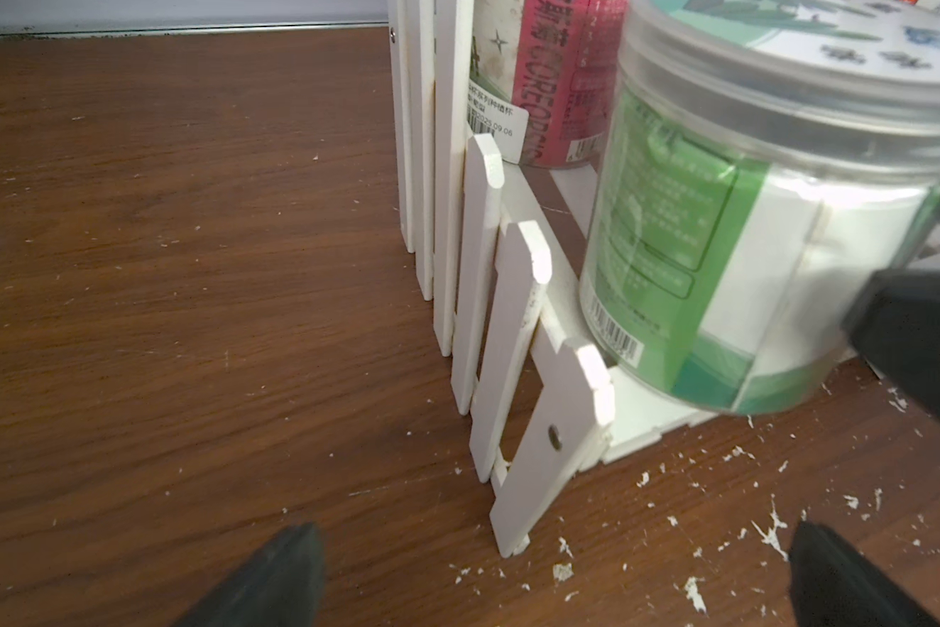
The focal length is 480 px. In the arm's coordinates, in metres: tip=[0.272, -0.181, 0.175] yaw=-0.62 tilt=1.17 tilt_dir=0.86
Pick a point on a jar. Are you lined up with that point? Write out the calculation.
Jar: pixel (779, 187)
Spot straight below the gripper: (475, 624)
Offset right in the image: about 0.035 m
Offset up in the image: about 0.044 m
Image right, in the arm's axes = (cos(yaw), sin(yaw)) = (cos(-0.62), sin(-0.62)) = (0.814, -0.581)
Image up, in the arm's axes = (-sin(yaw), cos(yaw)) = (0.581, 0.814)
Move = offset right * image right + offset up * image up = 0.035 * (0.814, -0.581) + 0.044 * (0.581, 0.814) = (0.054, 0.015) m
Goal = tip + move = (0.272, -0.181) + (0.054, 0.015) = (0.326, -0.166) m
Length of the move = sqrt(0.054^2 + 0.015^2) = 0.056 m
Lined up (within 0.02 m)? 0.056 >= 0.02, so no
